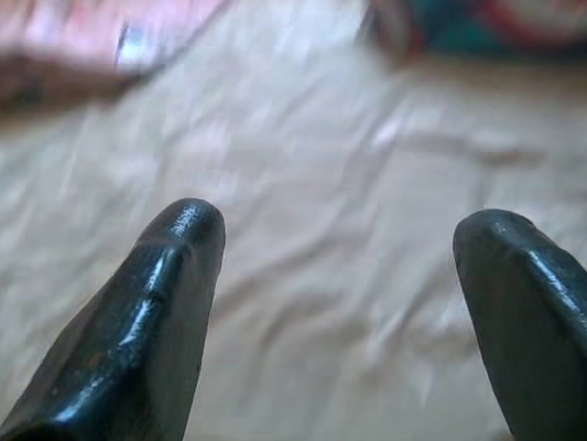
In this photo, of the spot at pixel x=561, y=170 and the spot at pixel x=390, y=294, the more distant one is the spot at pixel x=561, y=170.
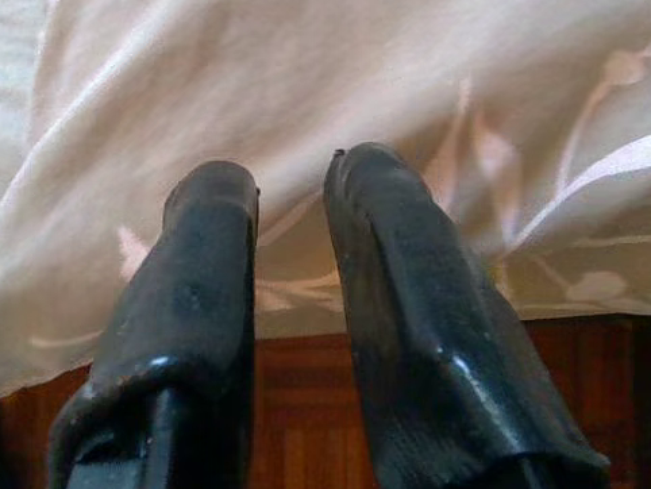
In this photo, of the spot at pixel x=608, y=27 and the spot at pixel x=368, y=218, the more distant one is the spot at pixel x=608, y=27.
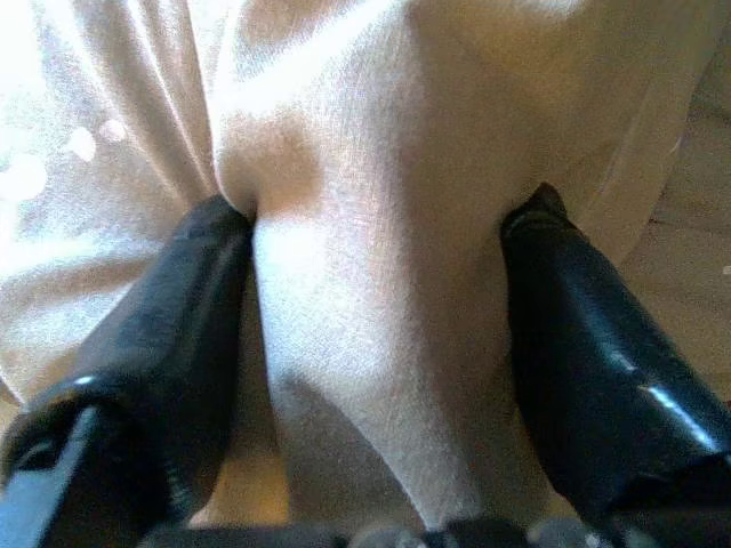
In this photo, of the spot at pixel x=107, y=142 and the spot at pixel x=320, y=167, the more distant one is the spot at pixel x=107, y=142.
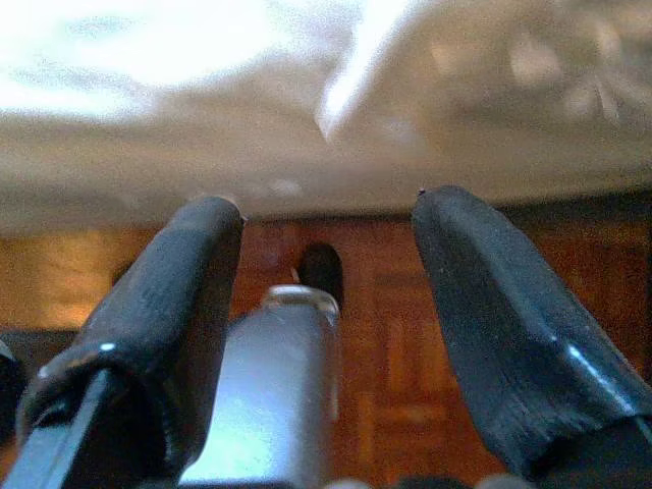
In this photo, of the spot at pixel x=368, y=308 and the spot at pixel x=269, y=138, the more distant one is the spot at pixel x=368, y=308.
